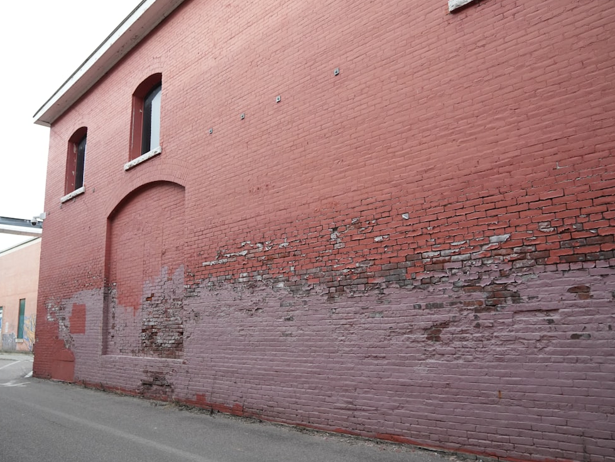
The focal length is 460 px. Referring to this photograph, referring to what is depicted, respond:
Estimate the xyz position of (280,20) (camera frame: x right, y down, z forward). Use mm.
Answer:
(-426, -3313, 7178)

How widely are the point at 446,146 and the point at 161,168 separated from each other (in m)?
5.96

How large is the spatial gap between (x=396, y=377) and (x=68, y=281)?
969 cm

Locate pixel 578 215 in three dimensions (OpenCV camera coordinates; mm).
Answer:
(2450, -136, 4129)

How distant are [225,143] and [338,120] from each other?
7.88 ft

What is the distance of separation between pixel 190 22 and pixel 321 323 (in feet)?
21.8

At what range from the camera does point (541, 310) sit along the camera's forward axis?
166 inches

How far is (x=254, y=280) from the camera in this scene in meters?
6.80

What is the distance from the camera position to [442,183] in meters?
5.02

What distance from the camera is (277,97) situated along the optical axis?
23.0ft

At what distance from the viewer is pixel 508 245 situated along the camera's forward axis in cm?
449

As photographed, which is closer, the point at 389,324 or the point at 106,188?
the point at 389,324

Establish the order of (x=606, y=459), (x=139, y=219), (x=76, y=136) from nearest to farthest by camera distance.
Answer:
(x=606, y=459) < (x=139, y=219) < (x=76, y=136)

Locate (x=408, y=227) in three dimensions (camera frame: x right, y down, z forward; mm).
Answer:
(1146, -36, 5209)

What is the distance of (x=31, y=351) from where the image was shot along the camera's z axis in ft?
78.4

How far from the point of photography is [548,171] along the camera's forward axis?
4.36 m

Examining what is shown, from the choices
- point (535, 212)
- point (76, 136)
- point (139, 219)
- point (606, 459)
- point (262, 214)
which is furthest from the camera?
point (76, 136)

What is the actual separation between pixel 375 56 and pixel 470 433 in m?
4.51

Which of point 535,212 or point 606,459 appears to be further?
point 535,212

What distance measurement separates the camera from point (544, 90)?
178 inches

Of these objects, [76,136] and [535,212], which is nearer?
[535,212]

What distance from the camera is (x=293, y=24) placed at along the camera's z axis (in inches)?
275

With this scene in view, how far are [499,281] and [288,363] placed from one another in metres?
2.99
